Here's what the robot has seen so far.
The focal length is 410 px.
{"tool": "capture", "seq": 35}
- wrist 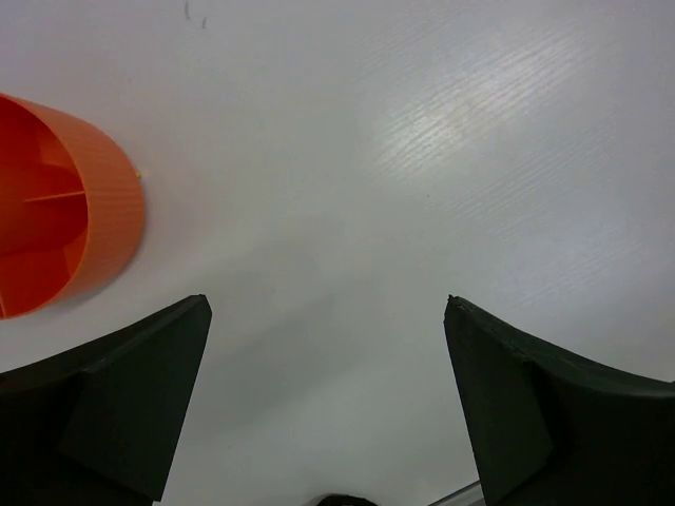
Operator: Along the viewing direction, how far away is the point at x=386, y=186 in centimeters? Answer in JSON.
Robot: {"answer_cm": 34.4}
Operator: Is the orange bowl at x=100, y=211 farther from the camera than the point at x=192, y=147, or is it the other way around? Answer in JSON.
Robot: {"answer": "point at x=192, y=147"}
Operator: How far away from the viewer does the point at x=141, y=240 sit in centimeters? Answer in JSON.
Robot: {"answer_cm": 35.7}
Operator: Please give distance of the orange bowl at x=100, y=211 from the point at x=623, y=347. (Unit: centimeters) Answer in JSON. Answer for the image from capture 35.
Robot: {"answer_cm": 42.8}
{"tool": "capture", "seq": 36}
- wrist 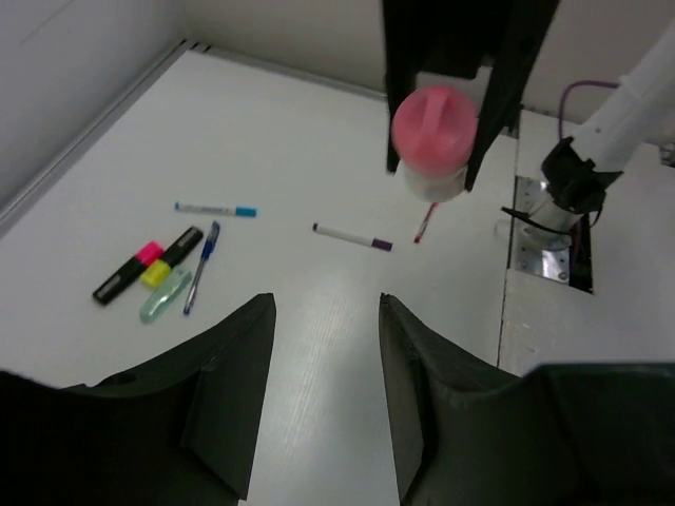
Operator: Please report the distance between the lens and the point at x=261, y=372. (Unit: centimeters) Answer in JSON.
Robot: {"answer_cm": 13.0}
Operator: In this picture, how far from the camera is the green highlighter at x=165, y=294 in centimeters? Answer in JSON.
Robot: {"answer_cm": 53.6}
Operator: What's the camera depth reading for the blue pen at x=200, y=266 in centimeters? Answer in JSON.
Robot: {"answer_cm": 57.4}
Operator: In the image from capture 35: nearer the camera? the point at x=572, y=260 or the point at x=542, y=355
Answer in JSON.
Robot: {"answer": "point at x=542, y=355"}
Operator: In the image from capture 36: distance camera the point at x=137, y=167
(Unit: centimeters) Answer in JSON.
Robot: {"answer_cm": 66.8}
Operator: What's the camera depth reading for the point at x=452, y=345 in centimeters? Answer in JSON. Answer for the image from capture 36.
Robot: {"answer_cm": 9.5}
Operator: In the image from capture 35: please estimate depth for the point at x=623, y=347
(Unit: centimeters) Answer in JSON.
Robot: {"answer_cm": 35.7}
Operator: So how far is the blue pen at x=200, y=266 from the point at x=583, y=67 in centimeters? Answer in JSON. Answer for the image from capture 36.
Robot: {"answer_cm": 75.7}
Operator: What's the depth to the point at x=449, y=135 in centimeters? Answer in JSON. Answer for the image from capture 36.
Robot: {"answer_cm": 20.4}
